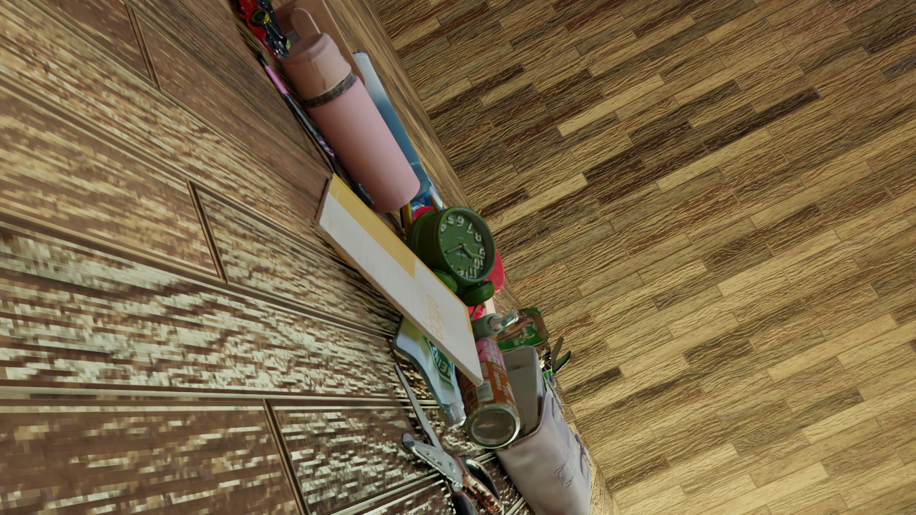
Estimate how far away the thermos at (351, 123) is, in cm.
72.2
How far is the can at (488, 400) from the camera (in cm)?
73.1
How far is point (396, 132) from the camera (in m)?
0.888
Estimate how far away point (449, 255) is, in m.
0.941
